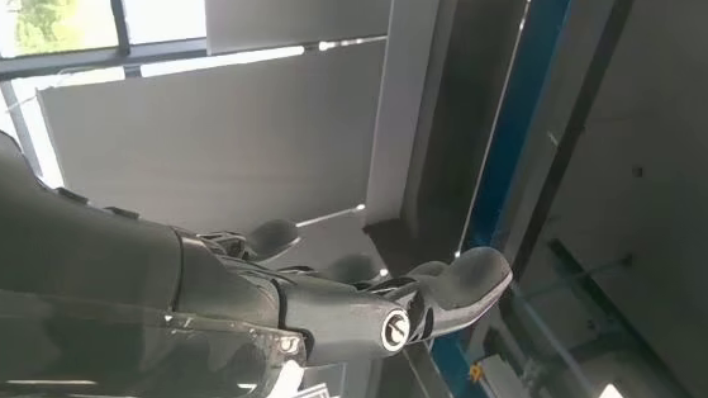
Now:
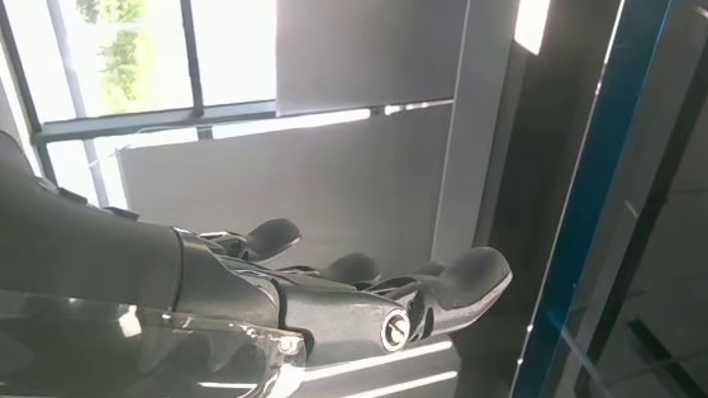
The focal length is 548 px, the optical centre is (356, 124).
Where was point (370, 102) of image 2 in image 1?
[303, 38]
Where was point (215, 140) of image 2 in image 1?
[144, 78]
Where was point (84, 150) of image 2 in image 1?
[1, 92]
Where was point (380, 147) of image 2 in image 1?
[314, 85]
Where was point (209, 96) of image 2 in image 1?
[135, 35]
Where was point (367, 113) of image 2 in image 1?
[301, 50]
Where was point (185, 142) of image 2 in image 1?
[111, 81]
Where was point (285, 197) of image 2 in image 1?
[220, 136]
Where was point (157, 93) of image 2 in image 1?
[80, 33]
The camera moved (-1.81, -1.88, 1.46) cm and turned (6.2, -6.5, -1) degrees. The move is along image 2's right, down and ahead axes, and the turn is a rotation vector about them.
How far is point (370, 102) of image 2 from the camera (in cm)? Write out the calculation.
Same point in image 1: (303, 38)
Lens distortion: small
Corrected for the turn = (303, 38) rotated by (-6.2, 6.5, 1) degrees = (367, 98)
Disparity in y = 98 − 102 = -4 px, too small to triangulate
Estimated depth ≈ 312.1 cm
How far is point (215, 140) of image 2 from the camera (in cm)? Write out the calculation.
Same point in image 1: (144, 78)
Lens distortion: small
Corrected for the turn = (144, 78) rotated by (-6.2, 6.5, 1) degrees = (214, 135)
Disparity in y = 135 − 140 = -5 px, too small to triangulate
Estimated depth ≈ 301.8 cm
